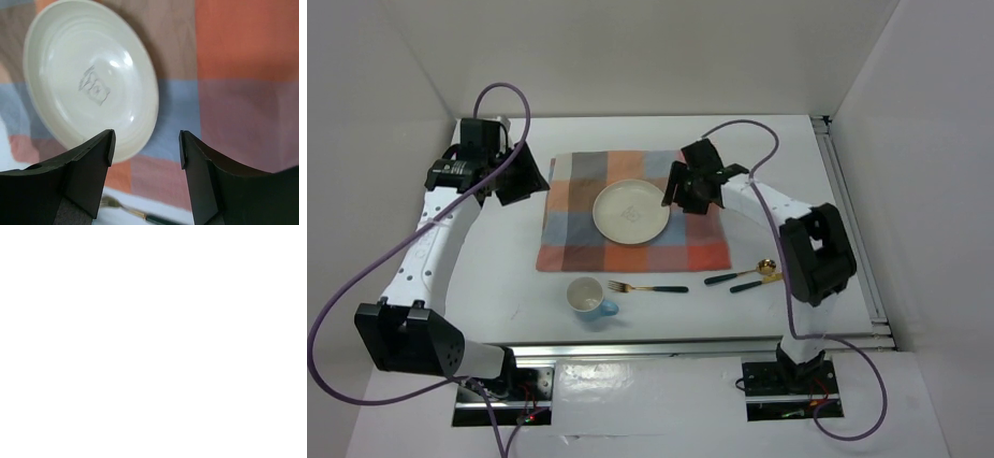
Query: Lateral offset direction of the plate at (89,79) relative to the TCP: left or right? Reply in plain English.
Result: From what I can see, left.
Query: From the fingertips, how far forward (along the gripper axis) is the plate at (89,79) (millimetres)? Reply in plain English.
Result: 96 millimeters from the fingertips.
